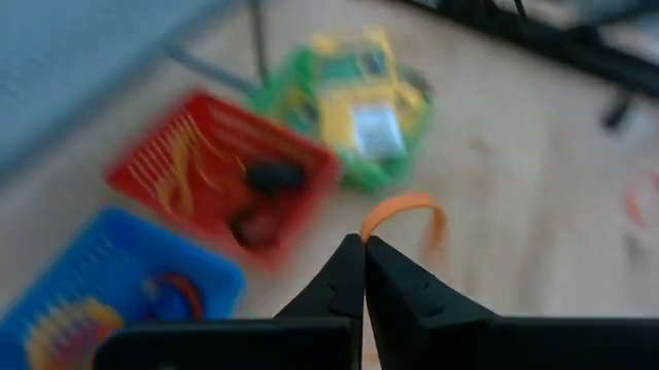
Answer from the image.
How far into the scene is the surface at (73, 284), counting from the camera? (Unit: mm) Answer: It's 223 millimeters away.
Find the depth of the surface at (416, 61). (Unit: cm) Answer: Roughly 44.4 centimeters from the viewpoint.
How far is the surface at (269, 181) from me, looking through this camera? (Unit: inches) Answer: Roughly 11.4 inches.
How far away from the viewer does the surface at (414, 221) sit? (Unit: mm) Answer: It's 318 millimeters away.
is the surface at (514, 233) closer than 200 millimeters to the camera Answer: Nope.
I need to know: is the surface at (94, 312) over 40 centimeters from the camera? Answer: Nope.
